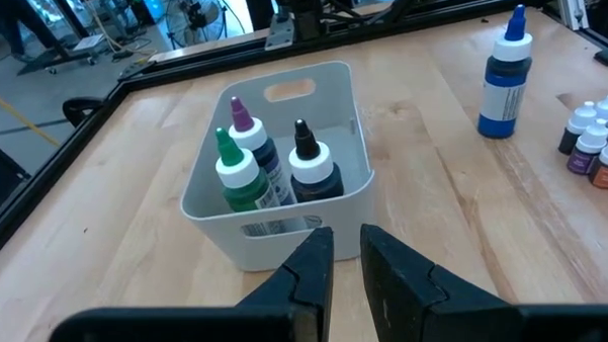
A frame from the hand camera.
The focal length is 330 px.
Distance of the point at (199, 103) relative to the point at (324, 120) in cm? 24.4
What's the distance to the point at (199, 103) from the camera position in cm? 52.6
What is the distance between the camera and the point at (545, 71) in cm? 38.0
How much further away from here is the point at (324, 120) than the point at (118, 257) in cm? 5.8
More than 40 centimeters between the camera and the point at (271, 37)? True or false? true
Tell me the distance from the camera to the point at (49, 65). Report lengths in cm. 366.5
